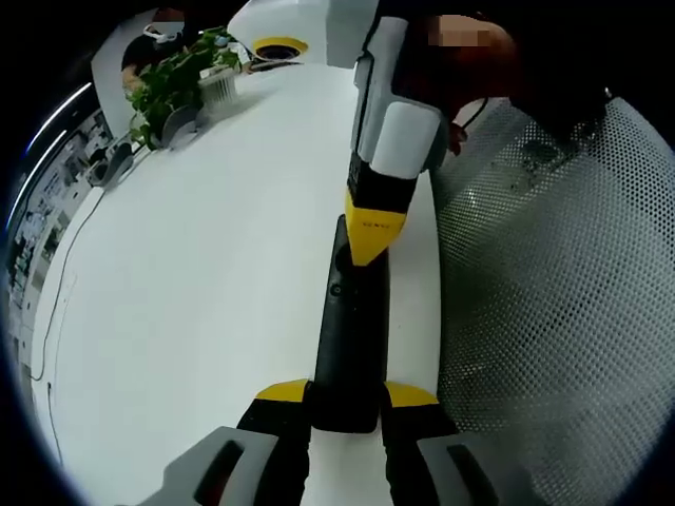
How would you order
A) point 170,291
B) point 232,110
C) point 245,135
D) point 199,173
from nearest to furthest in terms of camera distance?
point 170,291
point 199,173
point 245,135
point 232,110

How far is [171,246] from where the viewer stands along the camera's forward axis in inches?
6.96

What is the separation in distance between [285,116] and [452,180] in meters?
0.32

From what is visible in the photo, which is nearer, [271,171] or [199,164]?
[271,171]

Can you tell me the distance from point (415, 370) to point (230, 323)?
12.9cm

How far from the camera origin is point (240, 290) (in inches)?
6.00

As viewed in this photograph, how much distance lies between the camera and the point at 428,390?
0.12m

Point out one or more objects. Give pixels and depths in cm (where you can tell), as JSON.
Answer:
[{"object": "potted plant", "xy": [174, 80]}, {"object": "yellow ring", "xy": [281, 47]}, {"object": "long black remote", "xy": [354, 327], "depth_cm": 12.9}, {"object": "white table", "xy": [190, 286], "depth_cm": 15.4}]

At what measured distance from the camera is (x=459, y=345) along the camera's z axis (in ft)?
0.41

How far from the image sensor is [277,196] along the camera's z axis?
0.665ft

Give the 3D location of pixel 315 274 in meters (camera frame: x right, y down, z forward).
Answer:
(-0.023, 0.003, 0.159)

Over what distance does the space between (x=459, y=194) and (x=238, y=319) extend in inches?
8.05

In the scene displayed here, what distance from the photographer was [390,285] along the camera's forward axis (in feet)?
0.51

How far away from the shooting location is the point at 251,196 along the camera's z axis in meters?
0.20

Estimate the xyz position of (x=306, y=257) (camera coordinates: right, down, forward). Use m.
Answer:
(-0.032, -0.010, 0.166)

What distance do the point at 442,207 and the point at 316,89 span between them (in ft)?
1.66

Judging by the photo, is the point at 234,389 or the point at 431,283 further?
the point at 431,283

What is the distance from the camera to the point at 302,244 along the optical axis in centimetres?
17.3
